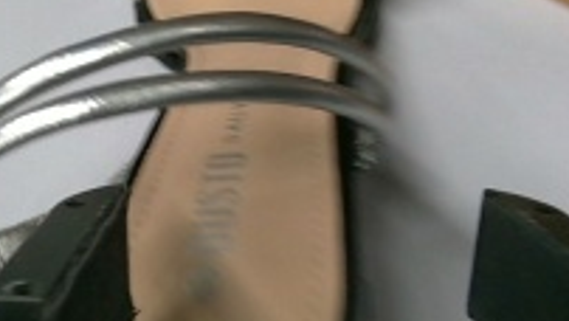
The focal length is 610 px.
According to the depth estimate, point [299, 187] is 14.0 centimeters from the camera.
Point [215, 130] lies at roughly 15.3 centimeters from the camera.
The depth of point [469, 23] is 20.6 centimeters.
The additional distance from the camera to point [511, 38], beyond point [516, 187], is 3.0 centimeters.
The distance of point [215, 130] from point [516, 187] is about 8.3 centimeters.
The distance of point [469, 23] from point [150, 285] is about 13.8 centimeters.
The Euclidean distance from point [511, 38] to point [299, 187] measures 10.0 centimeters.
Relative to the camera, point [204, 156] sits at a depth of 14.6 centimeters.
